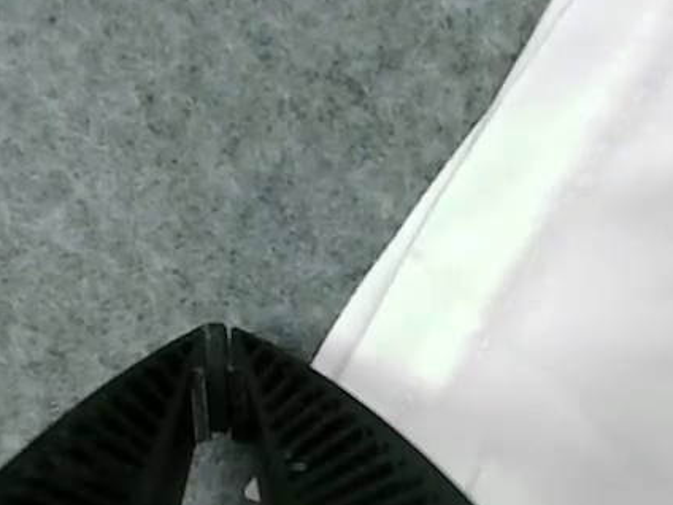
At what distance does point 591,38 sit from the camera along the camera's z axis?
0.128 meters

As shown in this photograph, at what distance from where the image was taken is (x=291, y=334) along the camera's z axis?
0.131 metres

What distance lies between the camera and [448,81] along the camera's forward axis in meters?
0.128

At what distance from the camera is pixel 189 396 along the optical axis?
11.0 cm

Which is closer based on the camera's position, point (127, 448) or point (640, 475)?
point (127, 448)

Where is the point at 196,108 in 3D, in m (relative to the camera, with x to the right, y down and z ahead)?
(-0.025, -0.026, 0.127)

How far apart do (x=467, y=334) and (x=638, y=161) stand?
41 millimetres

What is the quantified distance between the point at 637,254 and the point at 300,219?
58 millimetres

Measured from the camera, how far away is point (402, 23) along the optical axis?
12.7 cm

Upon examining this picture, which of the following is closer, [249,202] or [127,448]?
[127,448]

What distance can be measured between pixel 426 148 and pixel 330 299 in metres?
0.031

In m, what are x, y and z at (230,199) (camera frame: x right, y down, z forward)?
(-0.019, -0.010, 0.129)

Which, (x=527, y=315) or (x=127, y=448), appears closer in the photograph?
(x=127, y=448)

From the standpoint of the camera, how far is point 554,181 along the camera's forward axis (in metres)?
0.130

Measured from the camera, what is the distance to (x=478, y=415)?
0.132 m

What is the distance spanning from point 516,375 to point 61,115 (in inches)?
3.69

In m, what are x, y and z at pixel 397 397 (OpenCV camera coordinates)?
(0.011, 0.026, 0.131)

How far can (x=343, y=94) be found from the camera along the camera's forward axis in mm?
128

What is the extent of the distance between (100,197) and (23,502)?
2.37 inches

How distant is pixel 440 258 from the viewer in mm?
130

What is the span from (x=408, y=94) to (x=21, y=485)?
0.284 ft
